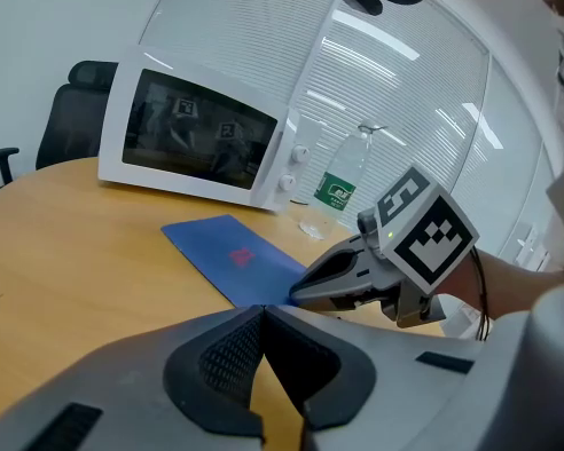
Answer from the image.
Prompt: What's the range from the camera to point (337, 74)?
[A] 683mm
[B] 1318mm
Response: A

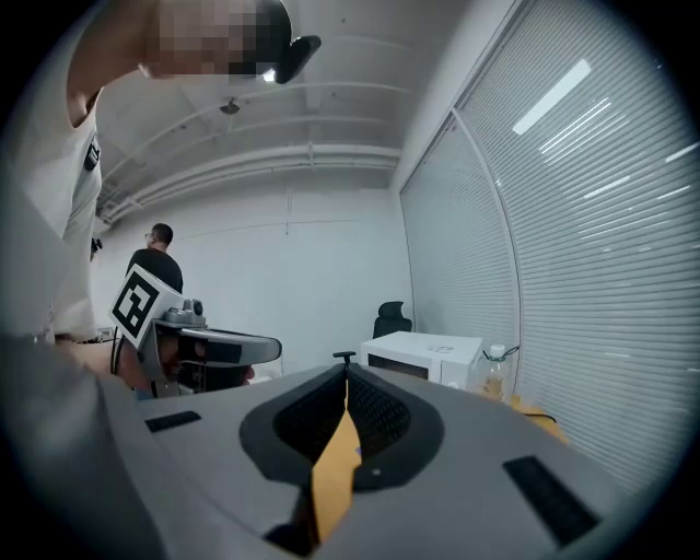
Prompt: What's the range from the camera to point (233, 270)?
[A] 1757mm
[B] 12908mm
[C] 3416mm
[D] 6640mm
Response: A

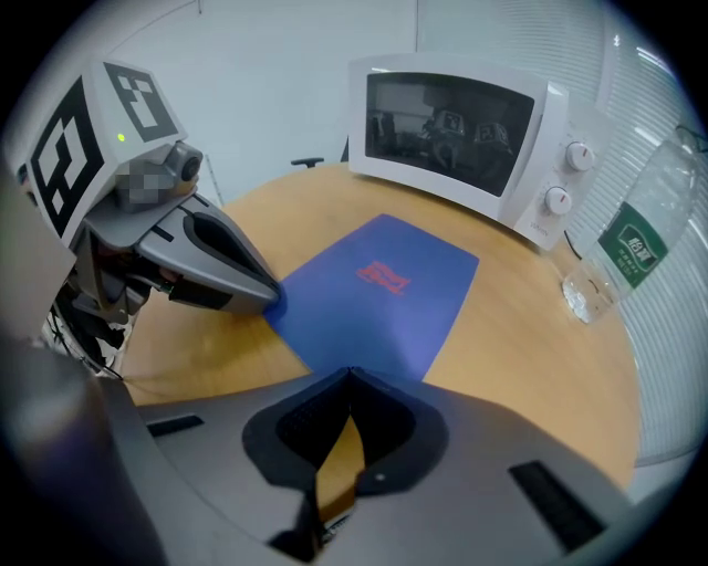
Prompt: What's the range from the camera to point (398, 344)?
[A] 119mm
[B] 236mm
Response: A

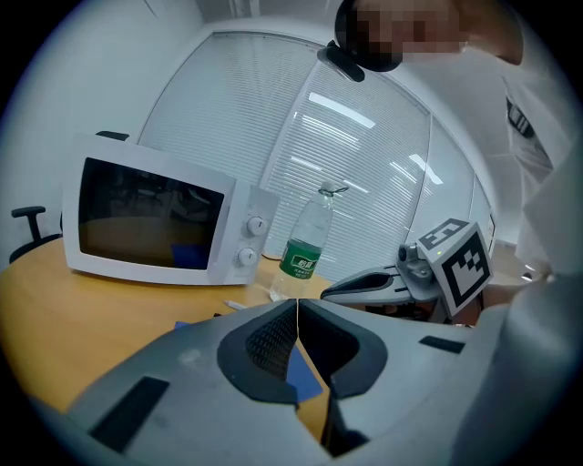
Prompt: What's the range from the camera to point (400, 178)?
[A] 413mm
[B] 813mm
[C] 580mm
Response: B

